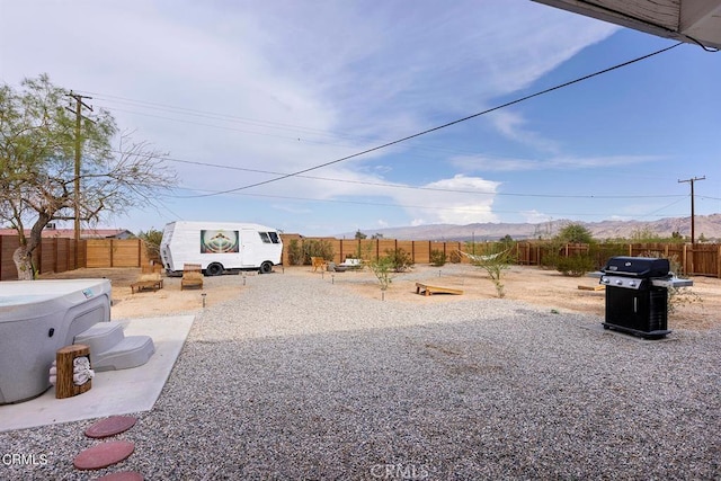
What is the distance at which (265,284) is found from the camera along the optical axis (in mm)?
11648

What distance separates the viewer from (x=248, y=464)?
2125 millimetres

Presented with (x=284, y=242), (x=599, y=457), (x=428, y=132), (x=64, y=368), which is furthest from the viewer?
(x=284, y=242)

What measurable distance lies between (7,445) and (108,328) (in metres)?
1.67

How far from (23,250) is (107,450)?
10.2m

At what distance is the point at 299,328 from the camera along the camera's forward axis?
227 inches

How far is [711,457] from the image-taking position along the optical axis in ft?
7.25

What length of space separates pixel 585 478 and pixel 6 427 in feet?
12.6

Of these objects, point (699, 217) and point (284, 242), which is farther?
point (699, 217)

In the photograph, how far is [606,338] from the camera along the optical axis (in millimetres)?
5125

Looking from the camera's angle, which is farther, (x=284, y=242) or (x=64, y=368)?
(x=284, y=242)

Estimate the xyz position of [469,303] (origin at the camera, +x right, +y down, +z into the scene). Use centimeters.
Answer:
(243, 141, 804)

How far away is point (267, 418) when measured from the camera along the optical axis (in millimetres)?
2719

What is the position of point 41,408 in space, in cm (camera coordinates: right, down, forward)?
(-258, 135, 290)

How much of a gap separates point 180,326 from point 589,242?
2241cm

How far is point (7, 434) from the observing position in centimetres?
249

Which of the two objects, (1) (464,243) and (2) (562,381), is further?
(1) (464,243)

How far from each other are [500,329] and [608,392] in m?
2.44

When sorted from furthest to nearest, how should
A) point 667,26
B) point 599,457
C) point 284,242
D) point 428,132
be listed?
point 284,242, point 428,132, point 599,457, point 667,26

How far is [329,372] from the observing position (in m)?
3.75

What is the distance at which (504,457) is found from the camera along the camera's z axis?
2199 mm

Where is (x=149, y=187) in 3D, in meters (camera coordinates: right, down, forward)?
(-6.14, -1.54, 10.46)

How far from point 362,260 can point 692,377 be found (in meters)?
13.3
